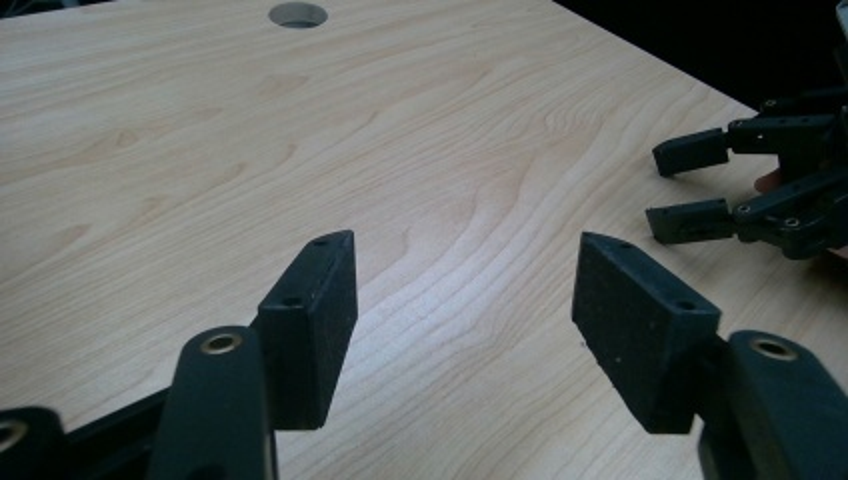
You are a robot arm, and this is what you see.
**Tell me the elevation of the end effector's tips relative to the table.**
I'd estimate 9.3 centimeters.

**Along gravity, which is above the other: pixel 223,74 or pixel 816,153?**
Pixel 816,153 is higher.

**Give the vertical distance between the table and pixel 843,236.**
It's 5.3 centimeters up.

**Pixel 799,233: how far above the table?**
Its height is 5.4 centimeters.

